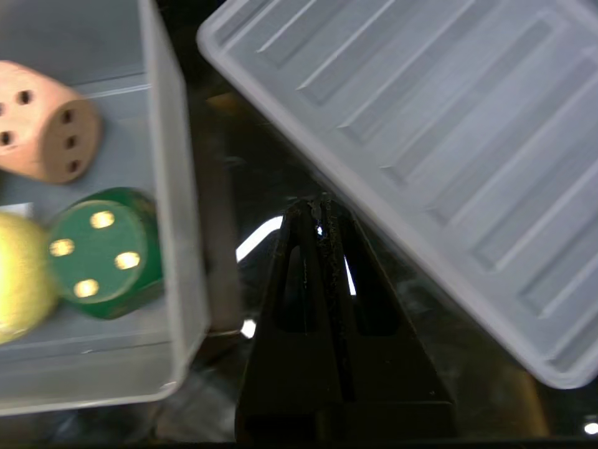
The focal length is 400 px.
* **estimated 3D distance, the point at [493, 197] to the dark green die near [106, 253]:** 19.3 centimetres.
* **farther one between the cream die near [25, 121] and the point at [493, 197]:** The point at [493, 197].
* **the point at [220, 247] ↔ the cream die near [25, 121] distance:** 11.3 centimetres.
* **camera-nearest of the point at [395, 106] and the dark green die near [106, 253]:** The dark green die near [106, 253].
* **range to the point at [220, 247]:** 22.5 centimetres.
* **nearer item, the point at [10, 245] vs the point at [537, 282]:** The point at [10, 245].
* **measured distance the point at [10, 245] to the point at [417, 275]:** 19.8 centimetres.
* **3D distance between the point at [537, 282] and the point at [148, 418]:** 21.5 centimetres.
